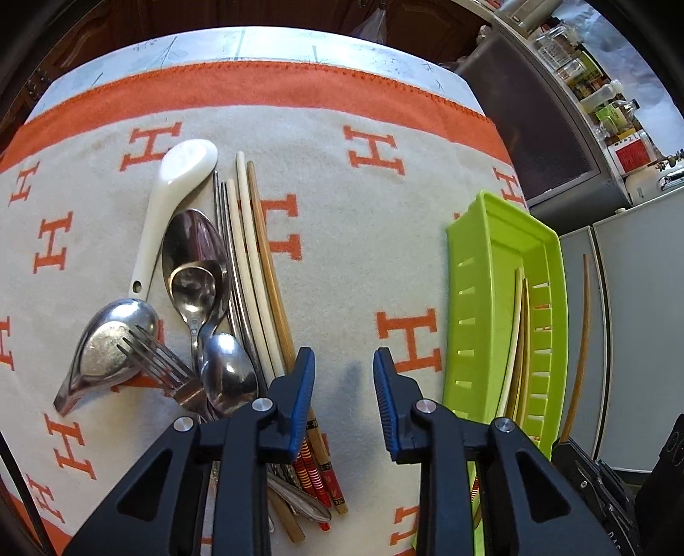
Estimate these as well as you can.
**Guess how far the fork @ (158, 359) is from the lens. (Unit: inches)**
Around 4.6 inches

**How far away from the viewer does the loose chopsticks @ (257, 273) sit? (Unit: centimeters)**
Around 14.4 centimeters

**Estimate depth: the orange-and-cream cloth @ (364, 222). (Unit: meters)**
Around 0.171 meters

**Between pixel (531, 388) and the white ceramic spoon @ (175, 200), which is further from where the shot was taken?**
Pixel (531, 388)

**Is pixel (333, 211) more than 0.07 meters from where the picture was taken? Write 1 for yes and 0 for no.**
1

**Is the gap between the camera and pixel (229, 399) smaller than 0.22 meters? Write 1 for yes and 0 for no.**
1

